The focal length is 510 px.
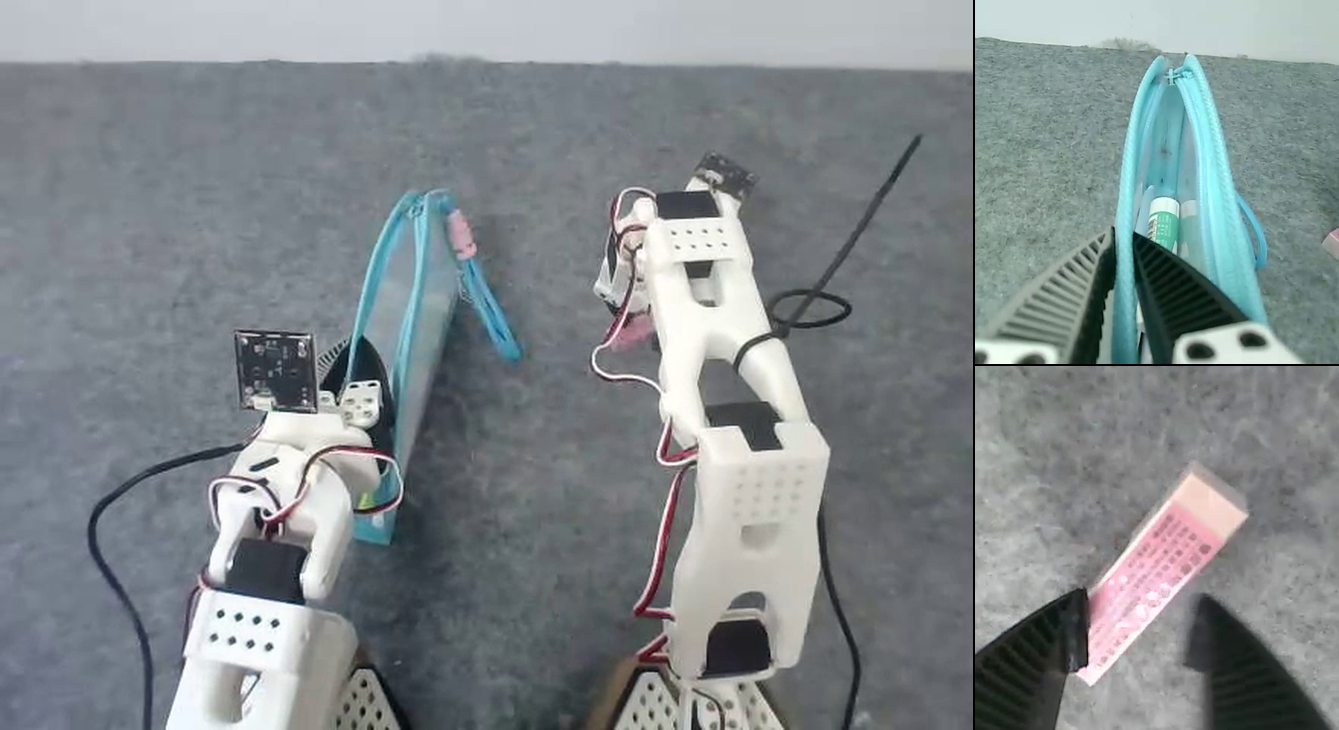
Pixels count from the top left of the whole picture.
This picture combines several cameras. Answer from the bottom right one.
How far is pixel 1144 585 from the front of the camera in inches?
5.17

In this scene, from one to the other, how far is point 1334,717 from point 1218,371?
103 millimetres

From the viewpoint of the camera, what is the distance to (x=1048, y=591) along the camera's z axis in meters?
0.14

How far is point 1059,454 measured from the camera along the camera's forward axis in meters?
0.12

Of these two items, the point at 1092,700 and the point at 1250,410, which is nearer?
the point at 1250,410

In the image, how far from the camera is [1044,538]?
0.13 m

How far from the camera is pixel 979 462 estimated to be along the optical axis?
0.394ft

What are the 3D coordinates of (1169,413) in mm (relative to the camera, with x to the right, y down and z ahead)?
(3, -31, 115)

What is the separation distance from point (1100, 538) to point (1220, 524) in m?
0.03

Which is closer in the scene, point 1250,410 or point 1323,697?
point 1250,410

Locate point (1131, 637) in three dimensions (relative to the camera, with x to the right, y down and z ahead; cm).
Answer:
(-0.7, 2.4, 13.7)

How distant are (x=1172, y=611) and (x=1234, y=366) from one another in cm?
6.5

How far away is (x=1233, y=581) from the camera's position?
0.13 m

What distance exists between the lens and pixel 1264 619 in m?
0.14

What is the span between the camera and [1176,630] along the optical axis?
14.0 cm

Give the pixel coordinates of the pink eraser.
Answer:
[1169,555]

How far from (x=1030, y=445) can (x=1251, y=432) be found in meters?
0.05

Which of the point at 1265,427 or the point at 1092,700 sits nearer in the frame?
the point at 1265,427
